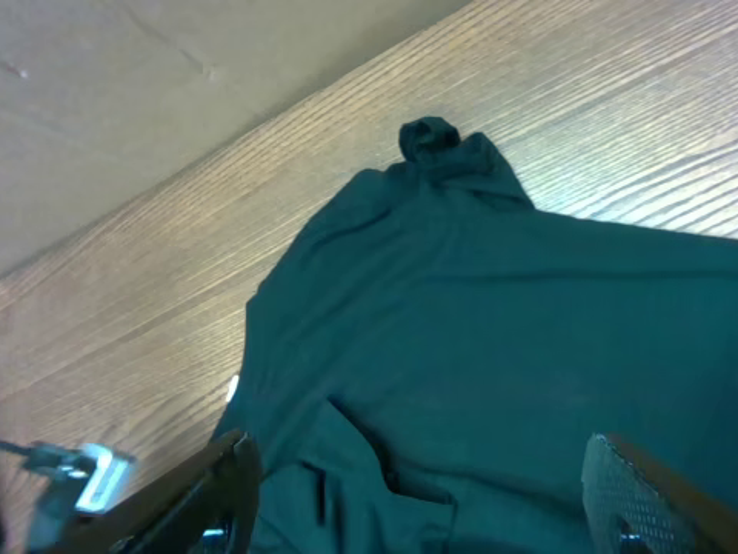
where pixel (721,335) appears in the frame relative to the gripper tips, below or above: above
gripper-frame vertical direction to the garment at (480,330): down
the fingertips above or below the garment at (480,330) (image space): below
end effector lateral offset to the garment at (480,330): right 4.9 cm
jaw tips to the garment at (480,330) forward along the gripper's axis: 29.0 cm
